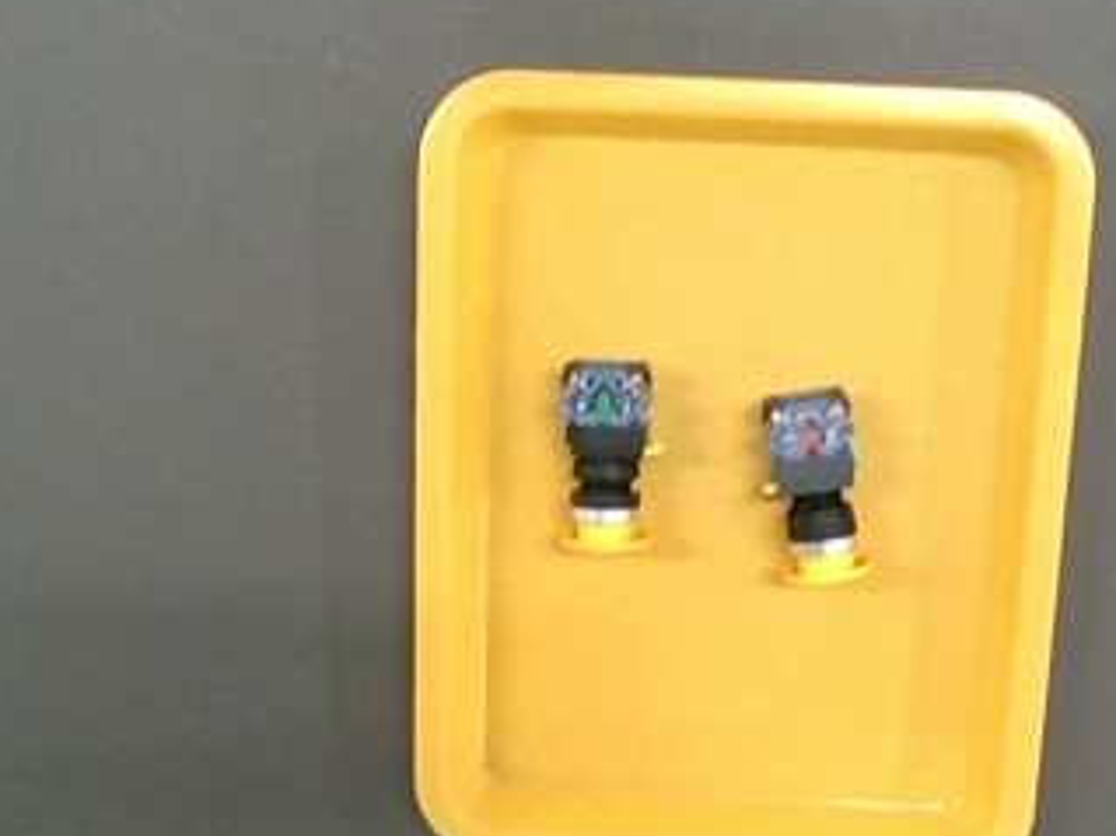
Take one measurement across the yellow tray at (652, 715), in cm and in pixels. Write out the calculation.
True size: about 26.5 cm
Opposite edges: (416, 463), (1066, 495)
Size in the image = sqrt((1066 - 416)^2 + (495 - 463)^2) = 651 px
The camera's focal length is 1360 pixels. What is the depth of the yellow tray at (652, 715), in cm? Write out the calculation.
Depth = focal length * true size / size in the image = 1360 * 26.5 / 651 = 55.4 cm
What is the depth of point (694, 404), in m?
0.577
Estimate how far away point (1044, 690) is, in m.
0.566
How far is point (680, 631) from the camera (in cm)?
59.5
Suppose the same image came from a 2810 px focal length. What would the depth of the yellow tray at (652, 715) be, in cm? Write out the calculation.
Depth = focal length * true size / size in the image = 2810 * 26.5 / 651 = 114.4 cm
